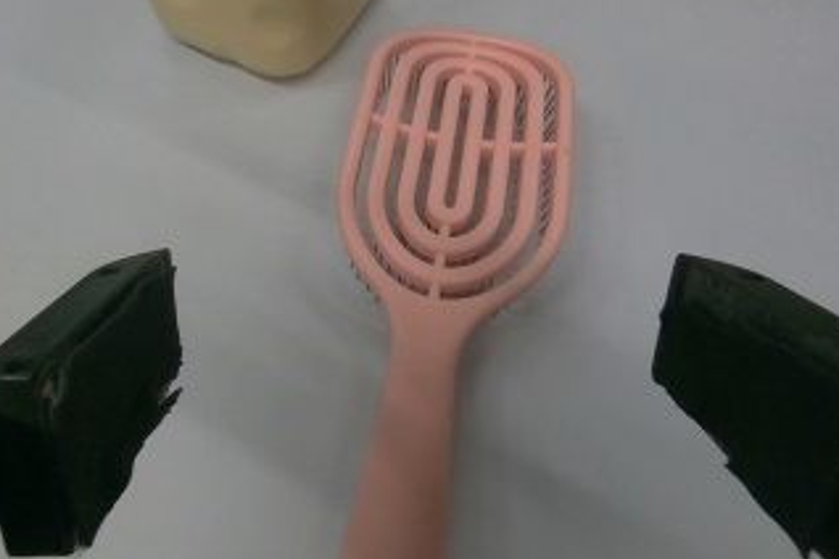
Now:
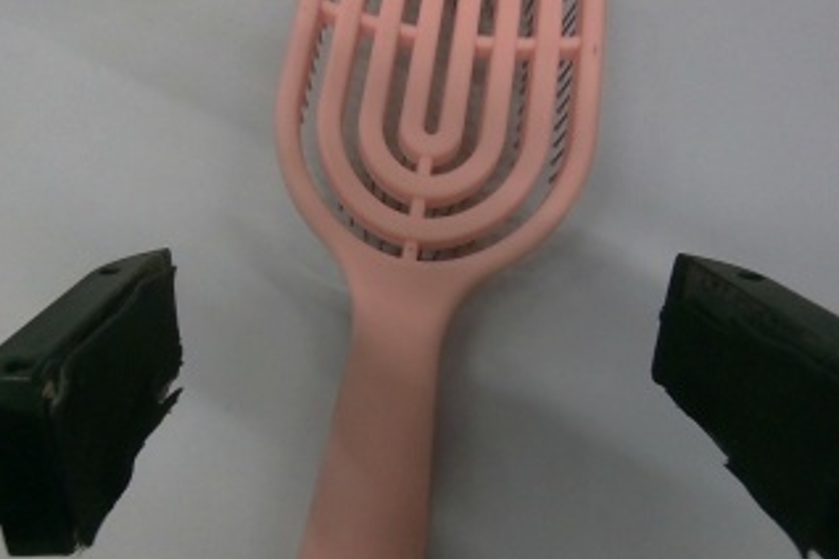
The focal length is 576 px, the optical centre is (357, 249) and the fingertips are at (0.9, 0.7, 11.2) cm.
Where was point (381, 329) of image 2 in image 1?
[412, 350]
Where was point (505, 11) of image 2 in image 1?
[502, 123]
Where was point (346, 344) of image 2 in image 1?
[382, 370]
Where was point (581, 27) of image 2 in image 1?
[557, 135]
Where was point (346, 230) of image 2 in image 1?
[387, 275]
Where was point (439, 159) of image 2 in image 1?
[455, 226]
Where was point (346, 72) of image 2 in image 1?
[388, 165]
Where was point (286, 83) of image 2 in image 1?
[346, 172]
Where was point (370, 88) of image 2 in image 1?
[405, 176]
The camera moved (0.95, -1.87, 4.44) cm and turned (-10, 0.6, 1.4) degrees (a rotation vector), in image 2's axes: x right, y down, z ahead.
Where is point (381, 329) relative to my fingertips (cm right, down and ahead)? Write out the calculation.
Same point in image 1: (412, 350)
Lens distortion: small
Without the rotation = (412, 350) rotated by (10, -0.6, -1.4) degrees = (406, 247)
Disparity in y = 247 − 329 = -82 px
Pixels from centre = 247 − 249 = -2 px
Depth = (focal length × move down − pixels from centre × move ahead) ÷ disparity = (576 × (-1.87) − (-2) × 4.44) ÷ (-82) = (-1077.12 − (-8.88)) ÷ (-82) = -1068.24 ÷ (-82) = 13.0 cm
Right of the camera = (x − centre x) × depth ÷ focal length = (381 − 357) × 13.0 ÷ 576 = 0.5 cm
Down from the camera = (y − centre y) × depth ÷ focal length = (329 − 249) × 13.0 ÷ 576 = 1.8 cm
From the fingertips = (right, down, depth) − fingertips = (0.5, 1.8, 13.0) − (0.9, 0.7, 11.2) = (-0.4, 1.1, 1.8) cm
Is that point where the fingertips would close? maybe
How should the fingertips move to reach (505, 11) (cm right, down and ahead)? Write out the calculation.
Same point in image 1: (502, 123)
Lens distortion: small
Without the rotation = (502, 123) rotated by (10, -0.6, -1.4) degrees = (499, 9)
Disparity in x = 499 − 505 = -6 px, too small to triangulate
Depth by eye ≈ 13.9 cm
Right of the camera = (x − centre x) × depth ÷ focal length = (505 − 357) × 13.9 ÷ 576 = 3.6 cm
Down from the camera = (y − centre y) × depth ÷ focal length = (11 − 249) × 13.9 ÷ 576 = -5.7 cm
From the fingertips = (right, down, depth) − fingertips = (3.6, -5.7, 13.9) − (0.9, 0.7, 11.2) = (2.7, -6.4, 2.7) cm
Is that point where the fingertips would close? no
